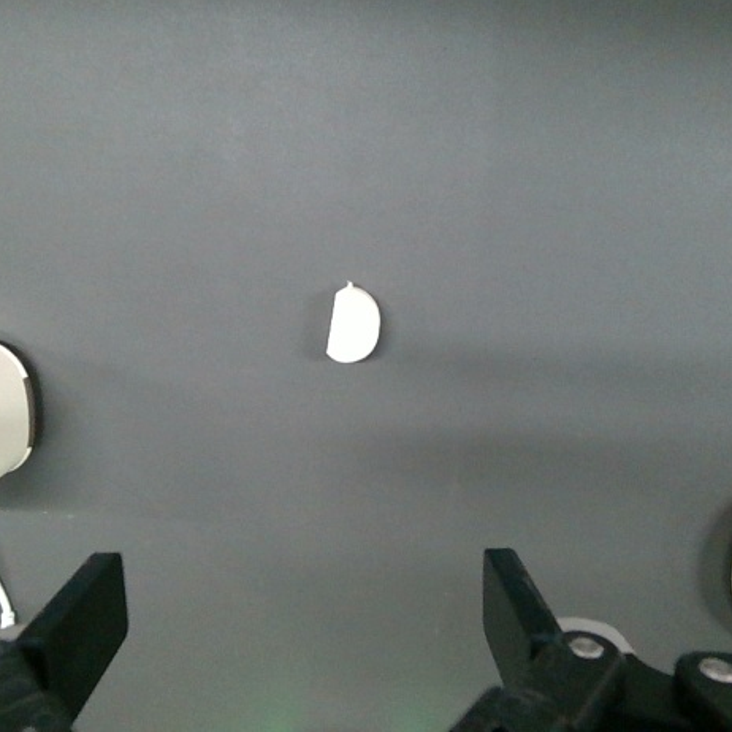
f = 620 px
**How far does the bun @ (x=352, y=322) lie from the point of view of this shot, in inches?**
20.5 in

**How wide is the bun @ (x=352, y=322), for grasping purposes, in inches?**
1.8 in

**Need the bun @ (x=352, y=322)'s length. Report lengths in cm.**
6.6 cm

